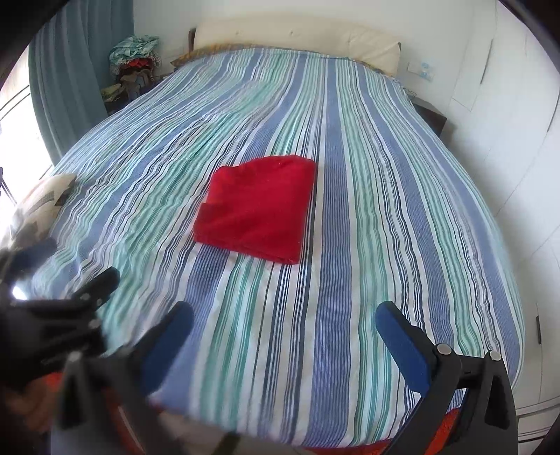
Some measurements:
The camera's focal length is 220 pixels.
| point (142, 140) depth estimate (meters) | 0.546 |
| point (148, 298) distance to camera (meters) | 0.260 |
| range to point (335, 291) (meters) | 0.284 |
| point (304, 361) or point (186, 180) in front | point (304, 361) |
